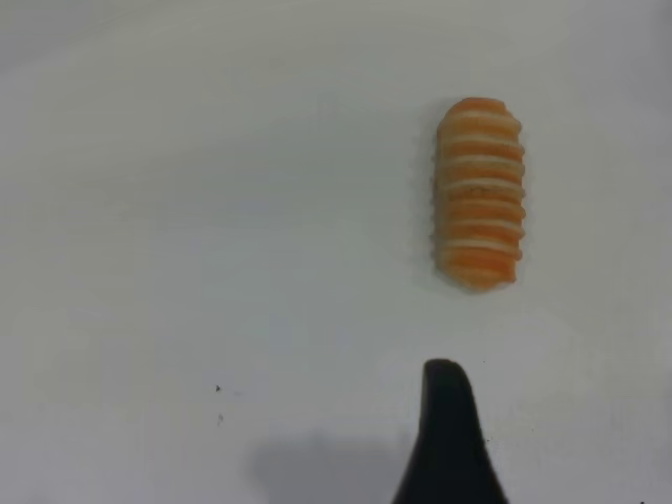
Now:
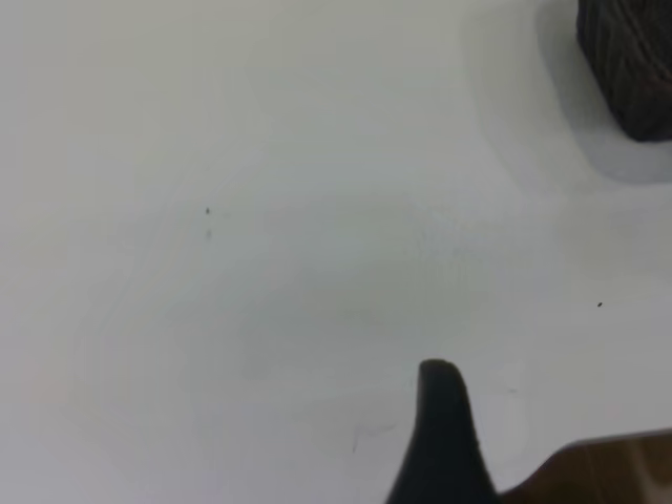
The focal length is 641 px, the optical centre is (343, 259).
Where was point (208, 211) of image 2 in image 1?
[218, 388]
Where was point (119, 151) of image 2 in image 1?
[117, 315]
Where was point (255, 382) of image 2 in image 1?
out of view
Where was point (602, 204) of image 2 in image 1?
[644, 380]
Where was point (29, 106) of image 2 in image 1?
[13, 256]
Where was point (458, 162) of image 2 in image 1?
[489, 325]
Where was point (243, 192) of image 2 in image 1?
[255, 366]
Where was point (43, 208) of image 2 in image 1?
[40, 390]
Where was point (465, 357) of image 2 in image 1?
out of view
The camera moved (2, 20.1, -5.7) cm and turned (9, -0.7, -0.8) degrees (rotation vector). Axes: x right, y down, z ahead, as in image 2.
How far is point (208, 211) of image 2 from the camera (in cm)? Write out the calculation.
Match in image 1: (218, 388)
Lens distortion: small
Corrected for the turn = (218, 388) rotated by (-9, 0.7, 0.8) degrees = (218, 495)
Shift in y = 495 - 211 = 284 px
Pixels from centre = 495 - 259 = 236 px
Depth = (focal length * move down - pixels from centre * move ahead) / shift = (641 * 20.1 - 236 * (-5.7)) / 284 = (12884.1 - (-1345.2)) / 284 = 14229.3 / 284 = 50.1 cm
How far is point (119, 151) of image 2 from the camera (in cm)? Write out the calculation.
Match in image 1: (117, 315)
Lens distortion: small
Corrected for the turn = (117, 315) rotated by (-9, 0.7, 0.8) degrees = (119, 415)
Shift in y = 415 - 151 = 264 px
Pixels from centre = 415 - 259 = 156 px
Depth = (focal length * move down - pixels from centre * move ahead) / shift = (641 * 20.1 - 156 * (-5.7)) / 264 = (12884.1 - (-889.2)) / 264 = 13773.3 / 264 = 52.2 cm
